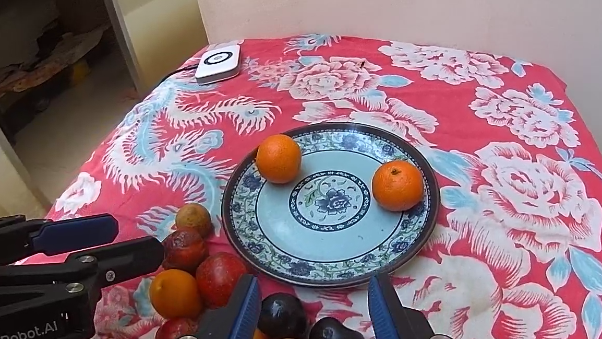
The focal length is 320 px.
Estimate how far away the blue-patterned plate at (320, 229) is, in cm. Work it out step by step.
Real span: about 14.6 cm
Edge pixels: (222, 205), (438, 205)
Span in pixels = 438 - 222 = 216 px
Depth = focal length * real span / span in pixels = 320 * 14.6 / 216 = 21.6 cm
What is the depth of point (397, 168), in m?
0.199
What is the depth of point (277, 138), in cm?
22.7
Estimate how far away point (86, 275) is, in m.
0.102
